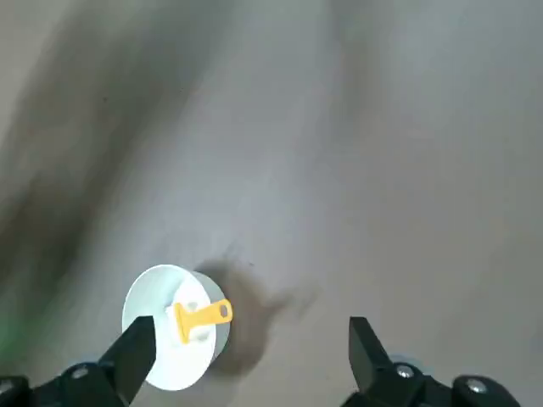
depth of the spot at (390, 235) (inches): 11.2
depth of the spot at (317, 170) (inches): 12.5
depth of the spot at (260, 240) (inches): 13.2
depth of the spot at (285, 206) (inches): 12.9
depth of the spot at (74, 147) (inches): 18.9
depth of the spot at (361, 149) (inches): 11.9
